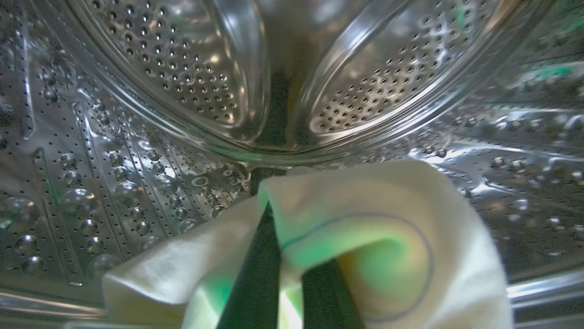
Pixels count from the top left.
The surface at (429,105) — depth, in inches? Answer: 10.6
